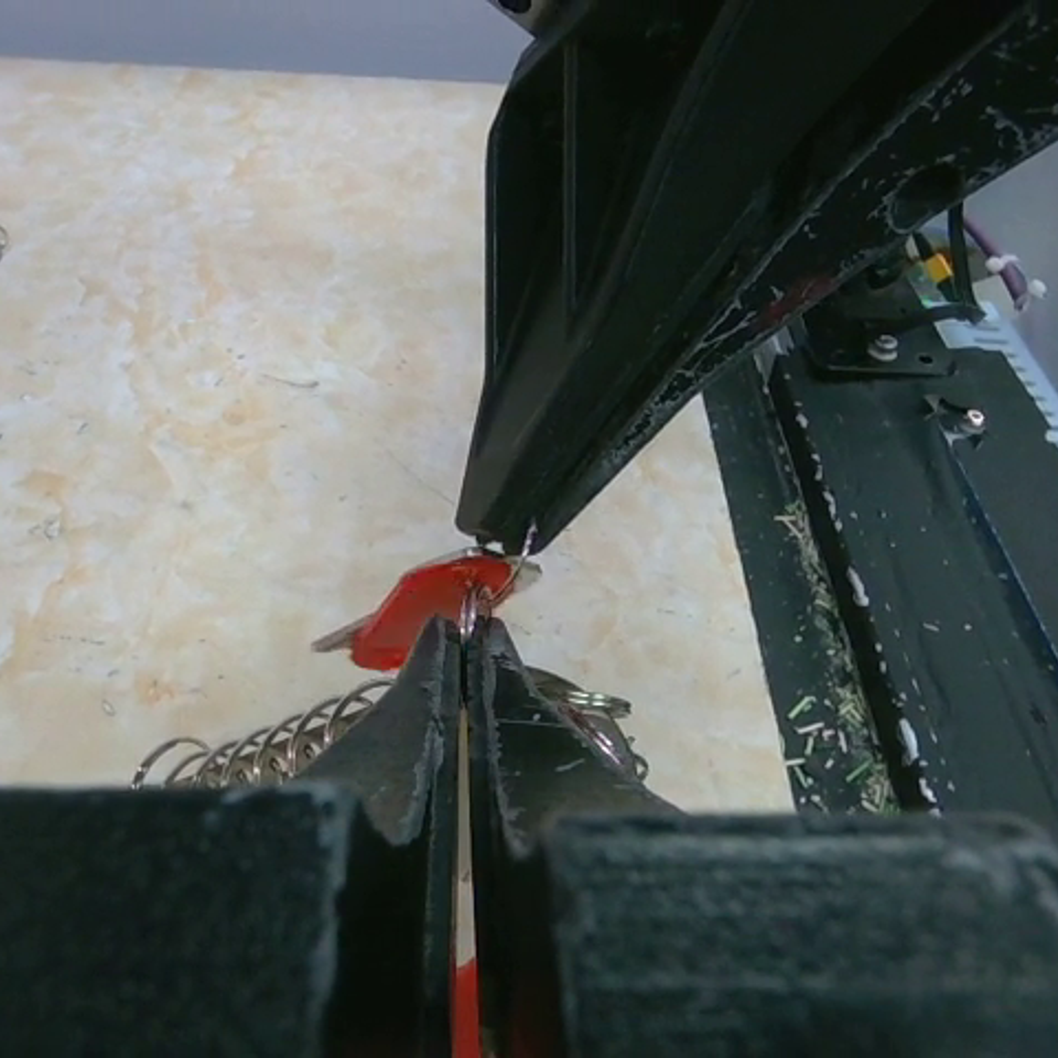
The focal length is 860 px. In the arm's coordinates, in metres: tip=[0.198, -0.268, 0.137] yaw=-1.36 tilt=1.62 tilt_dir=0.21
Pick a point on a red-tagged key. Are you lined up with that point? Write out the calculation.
Red-tagged key: pixel (488, 571)
Spot straight below the gripper: (481, 903)
Offset right in the image: about 0.004 m
Offset up in the image: about 0.007 m
Image right, in the arm's axes = (cos(yaw), sin(yaw)) = (cos(-1.36), sin(-1.36)) = (0.209, -0.978)
Image up, in the arm's axes = (-sin(yaw), cos(yaw)) = (0.978, 0.209)
Move = offset right * image right + offset up * image up = 0.004 * (0.209, -0.978) + 0.007 * (0.978, 0.209) = (0.008, -0.002) m
New position = tip + move = (0.198, -0.268) + (0.008, -0.002) = (0.206, -0.270) m
Distance to move = sqrt(0.008^2 + (-0.002)^2) = 0.008 m
Lined up (within 0.02 m)? 0.008 < 0.02, so yes
